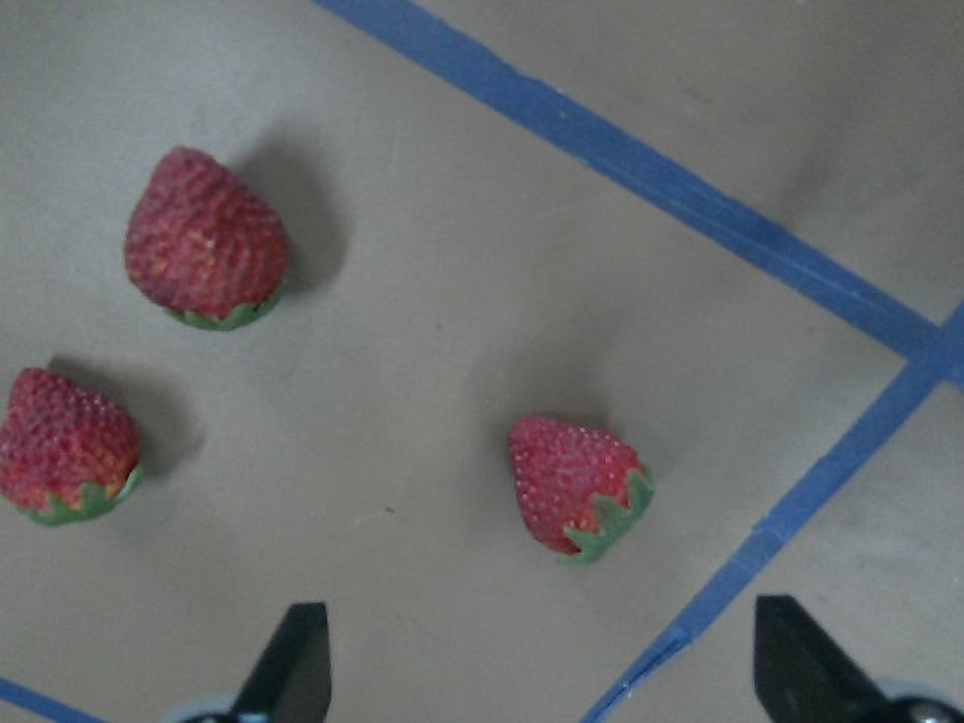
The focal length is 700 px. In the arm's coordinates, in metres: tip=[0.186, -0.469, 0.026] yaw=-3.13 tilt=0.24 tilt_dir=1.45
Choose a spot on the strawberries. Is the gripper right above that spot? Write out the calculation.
Strawberries: pixel (576, 485)
Where the gripper would land: (533, 535)
Gap right in the image ≈ 0.009 m
Gap up in the image ≈ 0.028 m
Image right, in the arm's axes = (cos(yaw), sin(yaw)) = (cos(-3.13), sin(-3.13)) = (-1.000, -0.012)
Image up, in the arm's axes = (-sin(yaw), cos(yaw)) = (0.012, -1.000)
Move = gap right · image right + gap up · image up = 0.009 · (-1.000, -0.012) + 0.028 · (0.012, -1.000) = (-0.009, -0.028) m
New position = tip + move = (0.186, -0.469) + (-0.009, -0.028) = (0.177, -0.497) m
Length of the move = √((-0.009)² + (-0.028)²) = 0.029 m
Lined up (within 0.02 m)? 0.029 ≥ 0.02, so no
